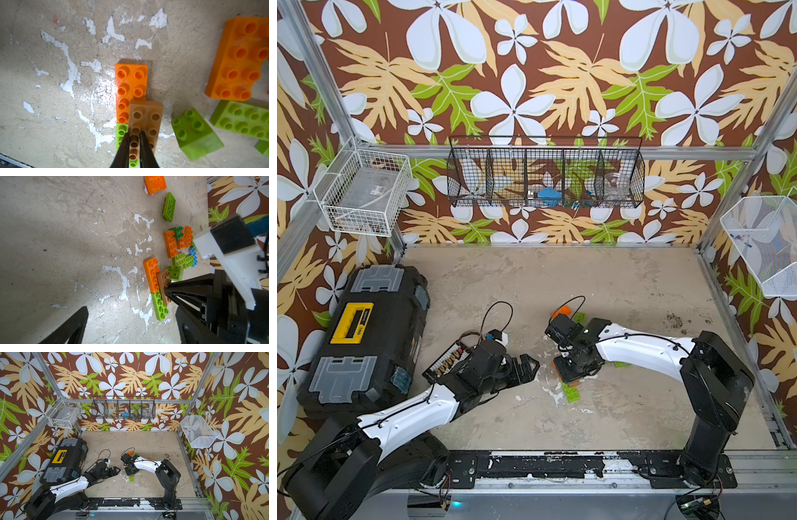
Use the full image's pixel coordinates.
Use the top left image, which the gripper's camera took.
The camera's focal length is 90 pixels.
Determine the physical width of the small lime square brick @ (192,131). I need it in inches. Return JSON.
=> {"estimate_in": 1.2}
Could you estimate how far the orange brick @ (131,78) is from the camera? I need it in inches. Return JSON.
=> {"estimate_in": 3.6}
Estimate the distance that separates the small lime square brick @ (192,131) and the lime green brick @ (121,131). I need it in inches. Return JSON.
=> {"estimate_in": 2.9}
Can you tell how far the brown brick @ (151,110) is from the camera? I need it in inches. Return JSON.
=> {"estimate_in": 3.4}
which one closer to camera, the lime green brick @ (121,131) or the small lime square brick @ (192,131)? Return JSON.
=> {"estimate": "small lime square brick"}
